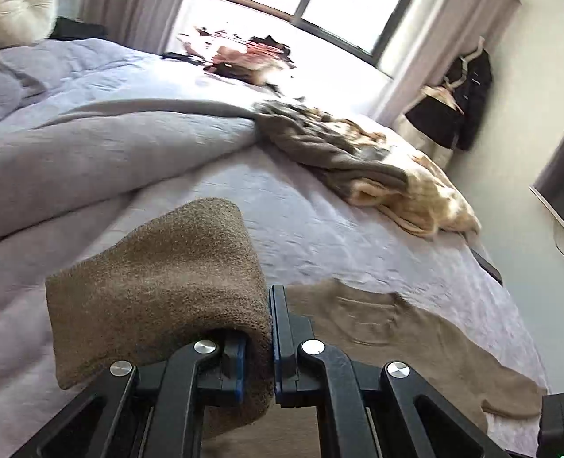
Question: Compute the depth of the surface at (76,190) in camera coordinates.
(A) 41.0 cm
(B) 26.2 cm
Answer: (B)

Question: Compute the depth of the surface at (162,136) in camera coordinates.
(A) 76.7 cm
(B) 18.5 cm
(C) 37.6 cm
(D) 9.1 cm
Answer: (C)

Question: Compute the depth of the surface at (244,57) in camera coordinates.
(A) 93.5 cm
(B) 46.1 cm
Answer: (A)

Question: Compute the depth of the surface at (109,181) in camera coordinates.
(A) 76.9 cm
(B) 30.4 cm
(C) 122.4 cm
(D) 48.4 cm
Answer: (B)

Question: Compute the depth of the surface at (361,311) in camera coordinates.
(A) 67.4 cm
(B) 37.2 cm
(C) 20.5 cm
(D) 122.2 cm
Answer: (B)

Question: Compute the depth of the surface at (327,274) in camera coordinates.
(A) 96.4 cm
(B) 62.1 cm
(C) 40.0 cm
Answer: (C)

Question: Need depth of the surface at (340,247) from the camera.
(A) 19.2 cm
(B) 72.0 cm
(C) 29.8 cm
(D) 46.3 cm
Answer: (D)

